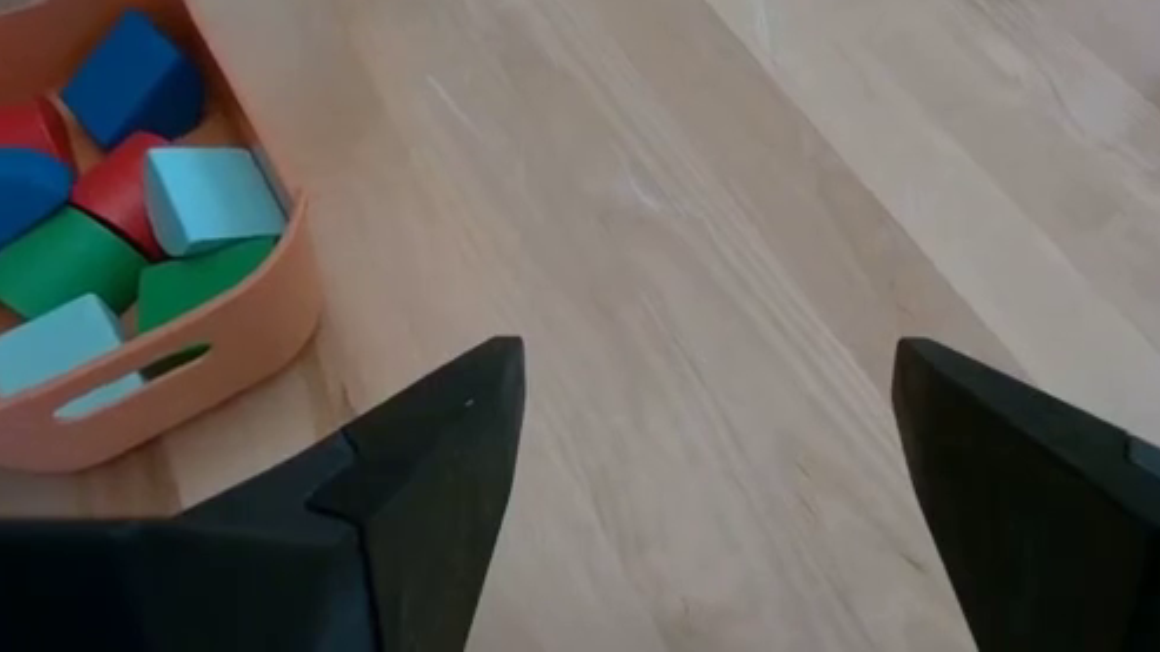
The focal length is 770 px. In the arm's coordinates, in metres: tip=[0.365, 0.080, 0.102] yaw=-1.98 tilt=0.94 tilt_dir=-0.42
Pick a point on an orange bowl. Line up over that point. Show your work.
Orange bowl: pixel (234, 335)
Going straight down, the gripper lands at: (674, 533)
Error right in the image ≈ -0.103 m
Error up in the image ≈ 0.031 m
Image right, in the arm's axes = (cos(yaw), sin(yaw)) = (cos(-1.98), sin(-1.98)) = (-0.398, -0.917)
Image up, in the arm's axes = (-sin(yaw), cos(yaw)) = (0.917, -0.398)
Move = error right × image right + error up × image up = -0.103 × (-0.398, -0.917) + 0.031 × (0.917, -0.398) = (0.069, 0.082) m
Goal = tip + move = (0.365, 0.080) + (0.069, 0.082) = (0.434, 0.162) m
Length of the move = √(0.069² + 0.082²) = 0.107 m
Already lined up (within 0.02 m)? 0.107 ≥ 0.02, so no
